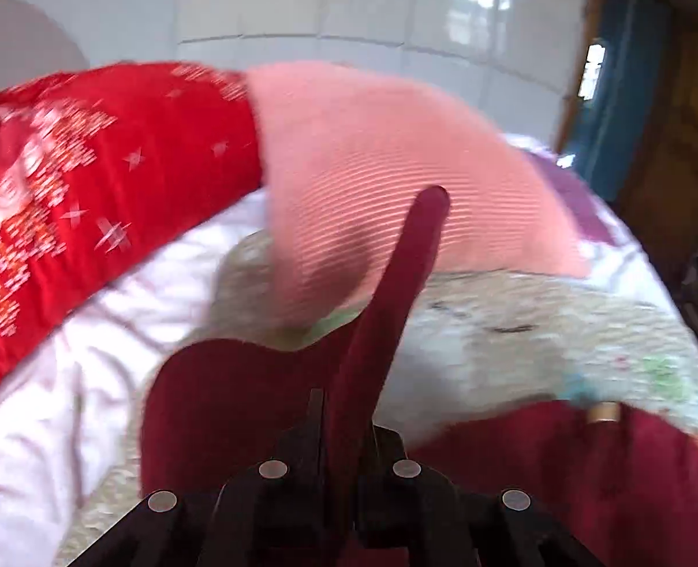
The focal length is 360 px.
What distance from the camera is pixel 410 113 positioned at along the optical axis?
1.217ft

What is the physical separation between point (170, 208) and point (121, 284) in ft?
0.354

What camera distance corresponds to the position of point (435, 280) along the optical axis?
0.391 metres

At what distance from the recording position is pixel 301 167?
345 mm

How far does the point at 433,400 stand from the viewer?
0.283 m

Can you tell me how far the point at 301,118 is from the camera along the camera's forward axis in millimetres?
381

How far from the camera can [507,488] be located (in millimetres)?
214

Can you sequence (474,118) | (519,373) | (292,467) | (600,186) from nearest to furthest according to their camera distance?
(292,467) < (519,373) < (474,118) < (600,186)

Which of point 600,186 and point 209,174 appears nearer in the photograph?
point 209,174

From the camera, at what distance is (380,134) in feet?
1.117

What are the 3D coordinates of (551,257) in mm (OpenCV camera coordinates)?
(256, -38, 400)

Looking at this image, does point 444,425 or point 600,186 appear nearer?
point 444,425

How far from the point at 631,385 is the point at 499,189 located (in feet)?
0.915

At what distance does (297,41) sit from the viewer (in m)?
1.504

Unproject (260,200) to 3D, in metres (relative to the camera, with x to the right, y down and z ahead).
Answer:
(-0.127, -0.123, 0.500)

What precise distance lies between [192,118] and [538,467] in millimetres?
502

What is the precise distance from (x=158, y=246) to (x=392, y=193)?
251 millimetres
